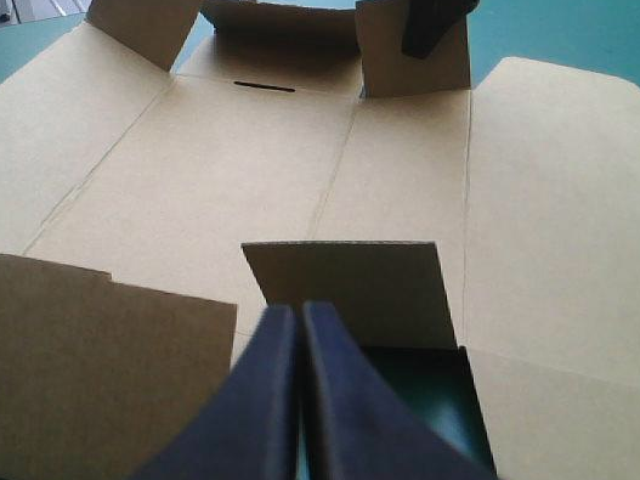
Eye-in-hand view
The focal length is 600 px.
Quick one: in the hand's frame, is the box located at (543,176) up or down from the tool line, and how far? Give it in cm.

Shift 7.9 centimeters down.

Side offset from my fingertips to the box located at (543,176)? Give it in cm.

Probably 19.0 centimeters right.

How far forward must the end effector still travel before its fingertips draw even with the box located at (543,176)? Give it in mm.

323 millimeters.

